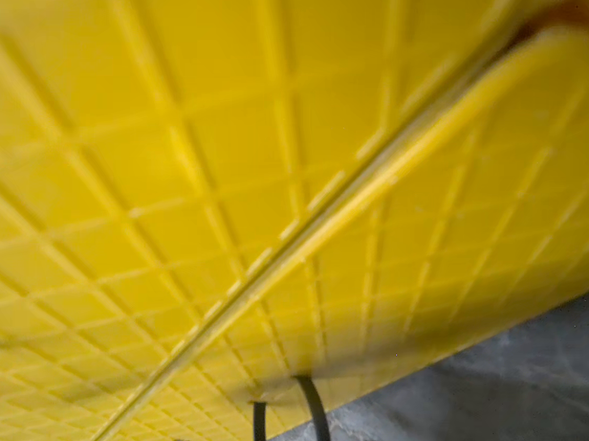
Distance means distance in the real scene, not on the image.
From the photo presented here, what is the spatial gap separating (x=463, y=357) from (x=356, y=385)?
3.2 cm

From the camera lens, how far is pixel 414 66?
0.123 feet

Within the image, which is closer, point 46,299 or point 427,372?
point 46,299

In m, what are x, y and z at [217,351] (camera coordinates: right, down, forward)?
(-0.016, 0.026, 0.071)

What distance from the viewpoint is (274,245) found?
5.2 centimetres

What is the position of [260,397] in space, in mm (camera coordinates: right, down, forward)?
(-10, 50, 101)

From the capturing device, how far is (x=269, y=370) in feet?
0.279

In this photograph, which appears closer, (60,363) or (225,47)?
(225,47)

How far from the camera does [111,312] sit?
0.183ft

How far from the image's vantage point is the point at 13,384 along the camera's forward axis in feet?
0.221

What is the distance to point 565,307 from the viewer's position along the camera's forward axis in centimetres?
8.7

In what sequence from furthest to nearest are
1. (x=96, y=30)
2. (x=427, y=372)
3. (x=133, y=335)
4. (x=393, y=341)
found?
(x=427, y=372) → (x=393, y=341) → (x=133, y=335) → (x=96, y=30)

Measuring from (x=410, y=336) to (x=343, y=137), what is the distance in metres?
0.058

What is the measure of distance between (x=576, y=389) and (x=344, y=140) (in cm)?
8.3

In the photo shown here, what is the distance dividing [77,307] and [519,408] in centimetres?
10.1

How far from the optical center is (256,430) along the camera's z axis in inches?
3.91

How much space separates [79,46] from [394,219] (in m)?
0.040

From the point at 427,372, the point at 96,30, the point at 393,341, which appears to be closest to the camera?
the point at 96,30

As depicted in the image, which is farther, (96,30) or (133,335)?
(133,335)

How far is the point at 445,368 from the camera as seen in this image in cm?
10.4

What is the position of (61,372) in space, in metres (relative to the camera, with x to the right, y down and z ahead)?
(-0.048, 0.029, 0.068)

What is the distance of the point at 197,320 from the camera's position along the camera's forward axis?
0.063 metres
